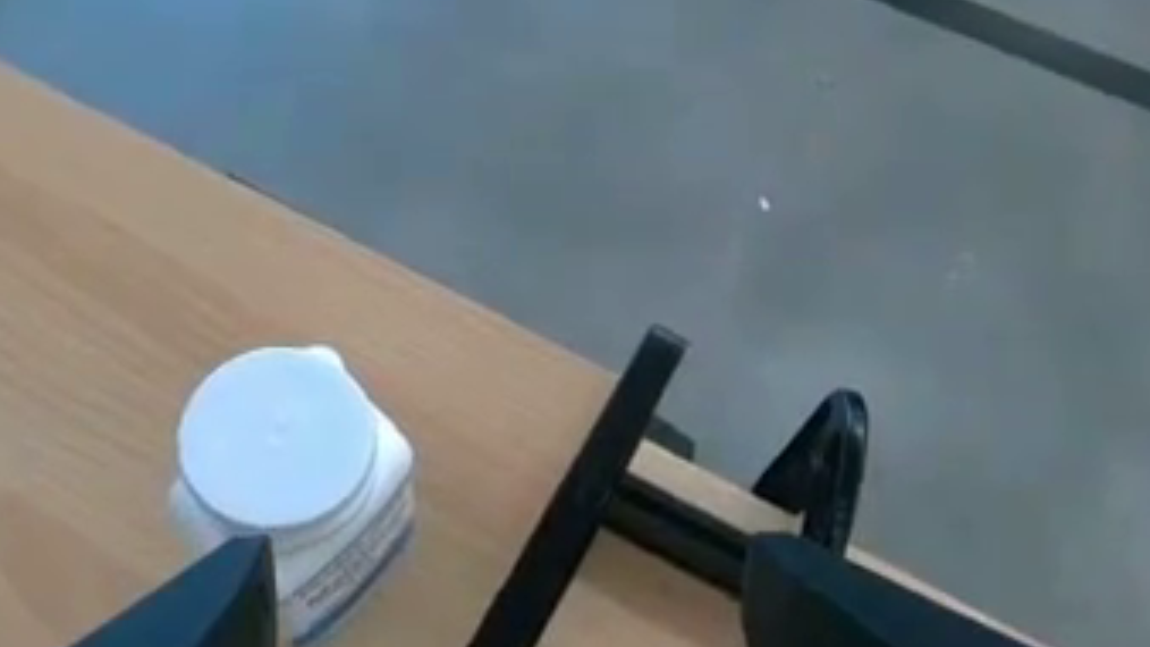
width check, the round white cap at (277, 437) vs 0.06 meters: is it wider No.
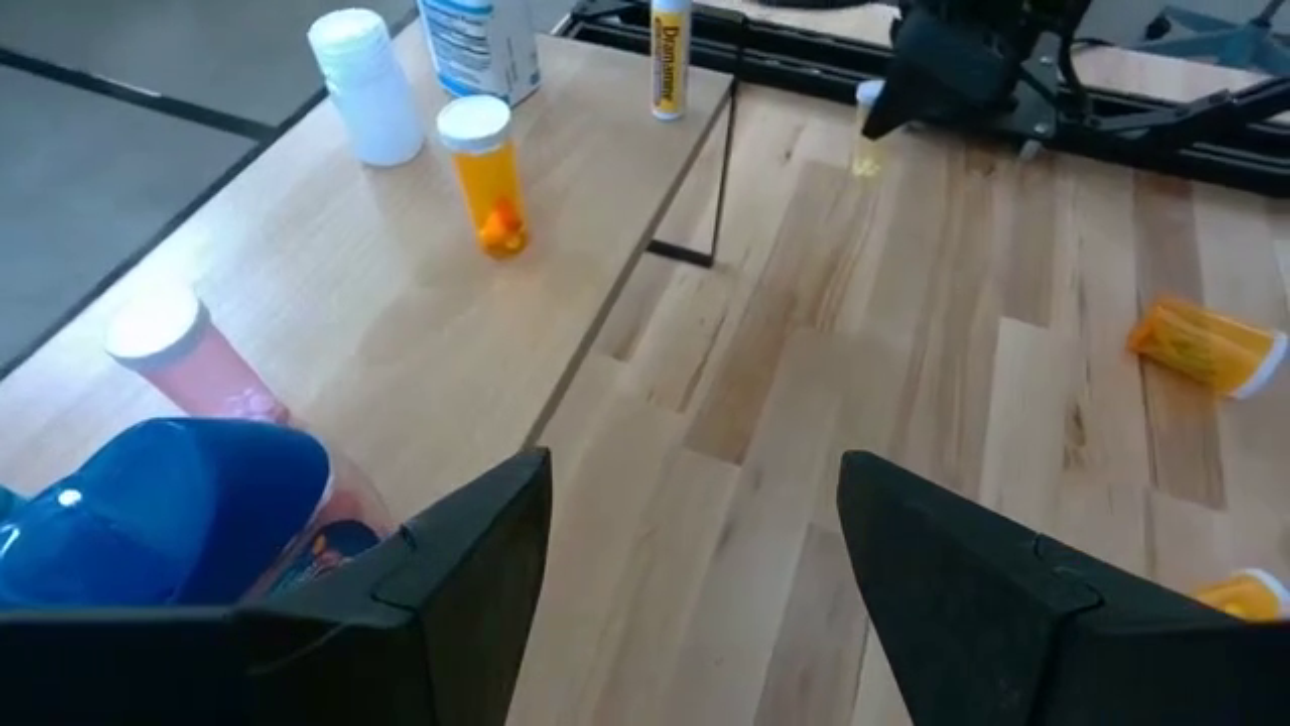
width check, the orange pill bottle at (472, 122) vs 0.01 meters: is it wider Yes.
